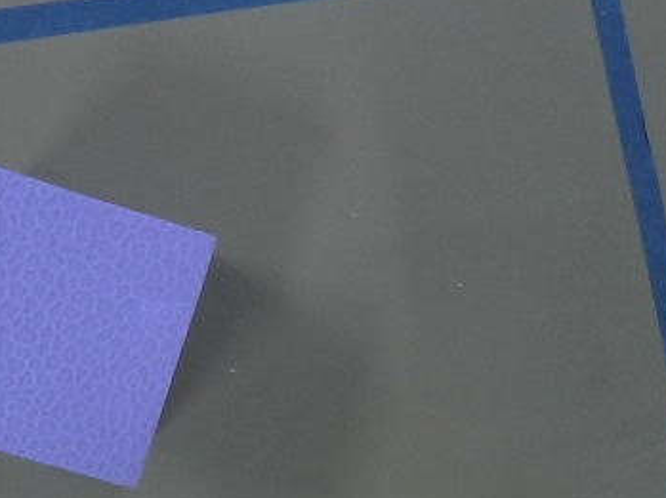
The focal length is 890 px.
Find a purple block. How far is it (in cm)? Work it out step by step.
Position in the image: (42, 331)
Edges: (3, 450), (83, 197)
Size in the image = sqrt((83 - 3)^2 + (450 - 197)^2) = 265 px
Physical size: about 5.8 cm
Distance from the camera = focal length * physical size / size in the image = 890 * 5.8 / 265 = 19.5 cm
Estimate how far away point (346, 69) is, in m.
0.273
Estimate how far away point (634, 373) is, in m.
0.285
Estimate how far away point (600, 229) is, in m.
0.285
